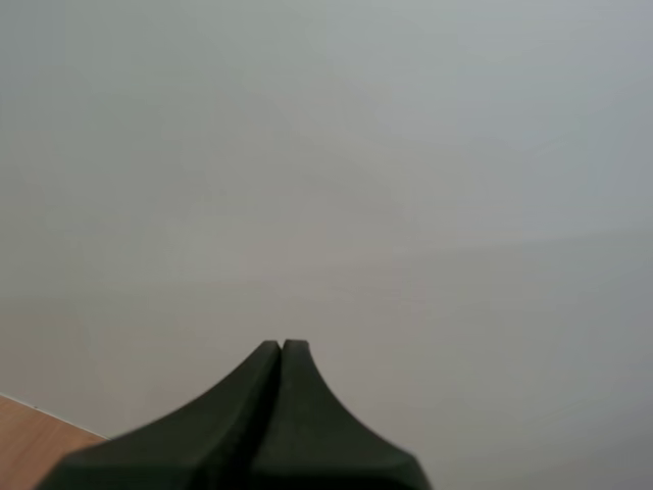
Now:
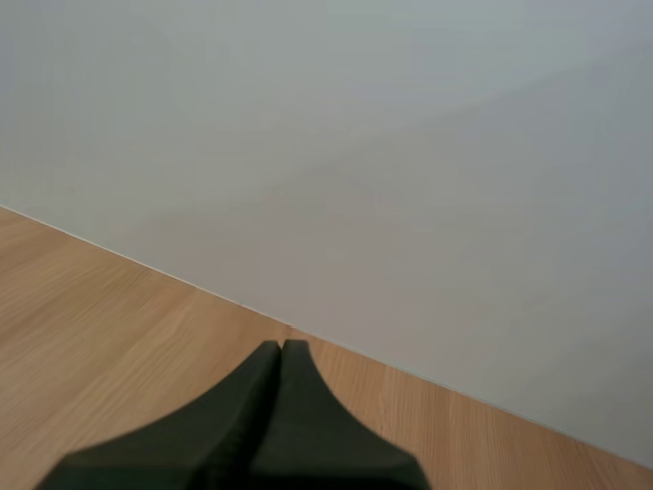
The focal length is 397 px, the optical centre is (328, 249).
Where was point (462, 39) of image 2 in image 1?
[243, 220]
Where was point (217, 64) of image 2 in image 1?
out of view
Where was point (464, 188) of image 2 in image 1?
hidden
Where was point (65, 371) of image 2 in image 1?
out of view
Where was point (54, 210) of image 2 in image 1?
out of view
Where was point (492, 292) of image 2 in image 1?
hidden
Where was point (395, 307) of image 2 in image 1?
hidden
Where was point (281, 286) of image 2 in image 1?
[78, 404]
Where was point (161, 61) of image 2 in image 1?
out of view
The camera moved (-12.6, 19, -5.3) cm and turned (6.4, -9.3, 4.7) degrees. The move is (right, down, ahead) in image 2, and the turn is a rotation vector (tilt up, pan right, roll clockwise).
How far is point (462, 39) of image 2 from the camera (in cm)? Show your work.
Match in image 1: (243, 220)
Lens distortion: small
Without the rotation = (243, 220) rotated by (-6.4, 9.3, -4.7) degrees = (309, 269)
Disparity in y = 269 - 39 = 230 px
Pixels from centre = 269 - 249 = 20 px
Depth = (focal length * move down - pixels from centre * move ahead) / disparity = (397 * 19 - 20 * (-5.3)) / 230 = (7543 - (-106)) / 230 = 7649 / 230 = 33.3 cm
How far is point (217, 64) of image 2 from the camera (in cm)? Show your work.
Match in image 1: out of view, so can't triangulate
Depth ≈ 39.1 cm
